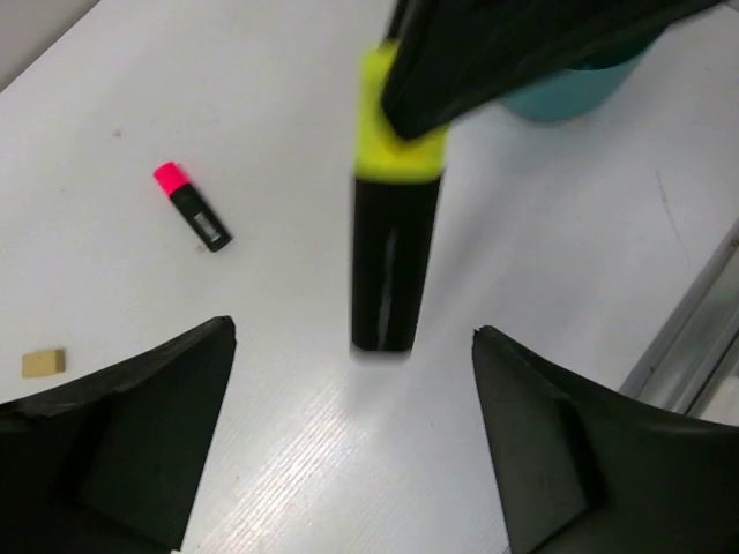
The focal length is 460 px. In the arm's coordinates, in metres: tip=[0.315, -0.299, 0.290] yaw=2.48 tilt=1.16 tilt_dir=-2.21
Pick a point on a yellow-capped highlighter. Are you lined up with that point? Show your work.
Yellow-capped highlighter: pixel (392, 254)
Where the gripper would land if lowered straight down: (357, 343)
Gap right in the picture ~ 0.014 m
Gap up in the picture ~ 0.026 m
Picture right, in the arm's axes = (cos(yaw), sin(yaw)) = (cos(2.48), sin(2.48)) = (-0.789, 0.614)
Picture up, in the arm's axes = (-sin(yaw), cos(yaw)) = (-0.614, -0.789)
Move = gap right * picture right + gap up * picture up = 0.014 * (-0.789, 0.614) + 0.026 * (-0.614, -0.789) = (-0.027, -0.012) m
New position = tip + move = (0.315, -0.299) + (-0.027, -0.012) = (0.288, -0.311) m
Length of the move = sqrt((-0.027)**2 + (-0.012)**2) = 0.030 m
Lined up (within 0.02 m)? 0.030 >= 0.02, so no
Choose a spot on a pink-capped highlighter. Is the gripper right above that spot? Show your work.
Pink-capped highlighter: pixel (193, 208)
Where the gripper would land if lowered straight down: (357, 343)
Gap right in the picture ~ -0.179 m
Gap up in the picture ~ 0.163 m
Picture right, in the arm's axes = (cos(yaw), sin(yaw)) = (cos(2.48), sin(2.48)) = (-0.789, 0.614)
Picture up, in the arm's axes = (-sin(yaw), cos(yaw)) = (-0.614, -0.789)
Move = gap right * picture right + gap up * picture up = -0.179 * (-0.789, 0.614) + 0.163 * (-0.614, -0.789) = (0.041, -0.239) m
New position = tip + move = (0.315, -0.299) + (0.041, -0.239) = (0.356, -0.538) m
Length of the move = sqrt(0.041**2 + (-0.239)**2) = 0.242 m
Lined up (within 0.02 m)? 0.242 >= 0.02, so no
